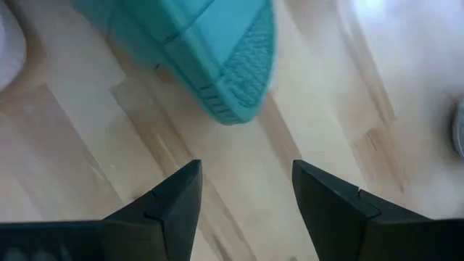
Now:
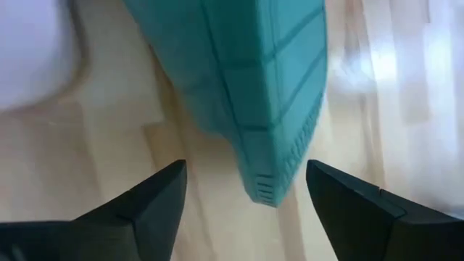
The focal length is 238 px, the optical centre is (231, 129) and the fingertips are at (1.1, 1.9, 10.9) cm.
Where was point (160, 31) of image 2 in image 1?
out of view
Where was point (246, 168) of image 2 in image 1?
[195, 93]
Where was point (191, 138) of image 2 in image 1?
[154, 84]
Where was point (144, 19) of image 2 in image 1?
out of view
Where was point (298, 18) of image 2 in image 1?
out of view
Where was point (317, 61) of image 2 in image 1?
out of view
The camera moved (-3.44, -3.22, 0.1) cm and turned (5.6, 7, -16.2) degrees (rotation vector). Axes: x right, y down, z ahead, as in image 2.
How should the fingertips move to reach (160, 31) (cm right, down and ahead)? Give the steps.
Same point in image 1: out of view, so can't triangulate
Depth by eye ≈ 9.1 cm
Right of the camera = (x - centre x) * depth / focal length = (160 - 231) * 9.1 / 238 = -2.7 cm
Down from the camera = (y - centre y) * depth / focal length = (31 - 129) * 9.1 / 238 = -3.7 cm
From the fingertips = (right, down, depth) - fingertips = (-2.7, -3.7, 9.1) - (1.1, 1.9, 10.9) = (-3.8, -5.6, -1.8) cm
Between the fingers? no
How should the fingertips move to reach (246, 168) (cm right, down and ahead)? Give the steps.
Same point in image 1: (195, 93)
Lens distortion: small
With the camera's turn undone = (195, 93) rotated by (-5.6, -7, 16.2) degrees = (174, 103)
Disparity in x = 174 - 246 = -72 px
Pixels from centre = 174 - 231 = -57 px
Depth = (focal length * move right - pixels from centre * move ahead) / disparity = (238 * (-3.44) - (-57) * 0.1) / (-72) = (-818.72 - (-5.7)) / (-72) = -813.02 / (-72) = 11.3 cm
Right of the camera = (x - centre x) * depth / focal length = (246 - 231) * 11.3 / 238 = 0.7 cm
Down from the camera = (y - centre y) * depth / focal length = (168 - 129) * 11.3 / 238 = 1.9 cm
From the fingertips = (right, down, depth) - fingertips = (0.7, 1.9, 11.3) - (1.1, 1.9, 10.9) = (-0.4, 0.0, 0.4) cm
Between the fingers? yes
